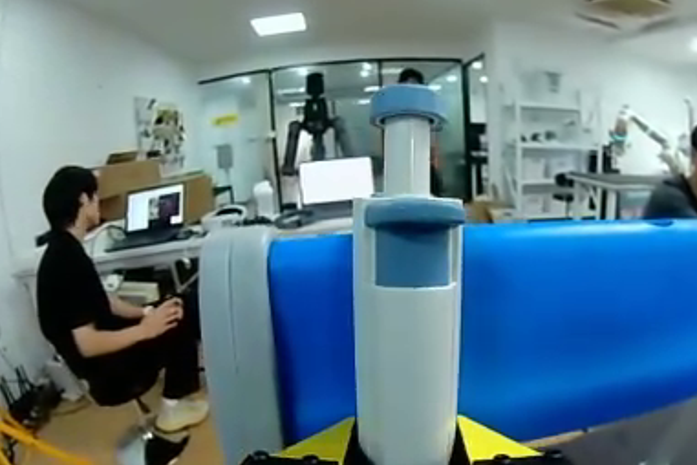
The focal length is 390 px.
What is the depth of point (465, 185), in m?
5.791
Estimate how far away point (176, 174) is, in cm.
404.3
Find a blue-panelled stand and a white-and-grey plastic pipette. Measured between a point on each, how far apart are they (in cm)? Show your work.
Blue-panelled stand: at (622, 321), depth ~ 11.0 cm
White-and-grey plastic pipette: at (407, 313), depth ~ 8.2 cm
Difference in the image plane ~ 7.0 cm
Depth difference = 11.0 - 8.2 = 2.8 cm
Straight-line distance = sqrt(difference in the image plane**2 + depth difference**2) = sqrt(7.0**2 + 2.8**2) = 7.5 cm
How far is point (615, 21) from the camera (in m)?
3.282
